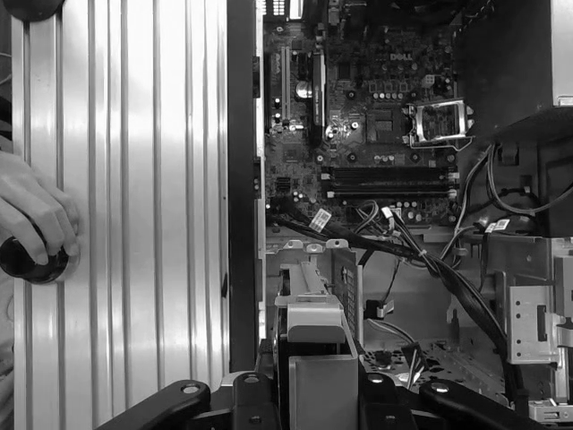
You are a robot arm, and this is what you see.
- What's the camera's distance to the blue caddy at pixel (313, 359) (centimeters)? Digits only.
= 11
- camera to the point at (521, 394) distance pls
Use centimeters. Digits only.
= 27
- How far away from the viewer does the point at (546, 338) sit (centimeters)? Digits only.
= 27
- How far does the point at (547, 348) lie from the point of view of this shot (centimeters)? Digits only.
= 27
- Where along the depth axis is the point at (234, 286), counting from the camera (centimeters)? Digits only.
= 26
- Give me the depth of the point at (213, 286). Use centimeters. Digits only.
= 44
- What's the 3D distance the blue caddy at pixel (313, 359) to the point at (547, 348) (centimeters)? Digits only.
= 26
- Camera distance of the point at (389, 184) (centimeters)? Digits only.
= 41
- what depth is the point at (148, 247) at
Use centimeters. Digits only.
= 43
